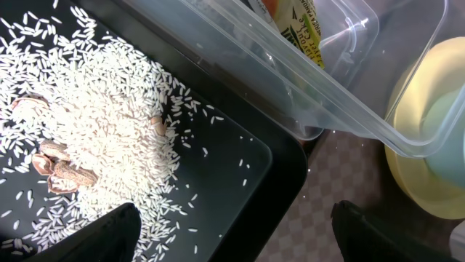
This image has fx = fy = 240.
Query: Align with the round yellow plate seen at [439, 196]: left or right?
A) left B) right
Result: B)
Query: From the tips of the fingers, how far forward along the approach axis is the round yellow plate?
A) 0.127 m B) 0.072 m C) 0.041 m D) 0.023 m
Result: A)
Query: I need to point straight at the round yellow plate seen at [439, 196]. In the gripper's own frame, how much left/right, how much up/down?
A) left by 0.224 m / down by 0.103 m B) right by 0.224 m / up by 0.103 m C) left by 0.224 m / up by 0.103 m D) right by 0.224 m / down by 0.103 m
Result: D)
